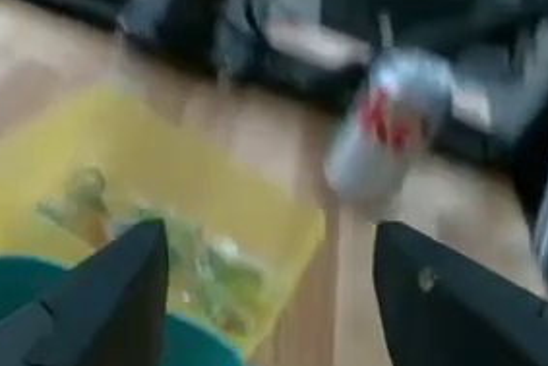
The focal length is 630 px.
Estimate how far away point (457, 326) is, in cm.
7.6
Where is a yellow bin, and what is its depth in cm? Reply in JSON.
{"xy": [167, 171], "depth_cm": 43.1}
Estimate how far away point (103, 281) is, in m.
0.080
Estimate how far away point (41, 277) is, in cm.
29.2
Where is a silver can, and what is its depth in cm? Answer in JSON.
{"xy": [403, 101], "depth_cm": 45.9}
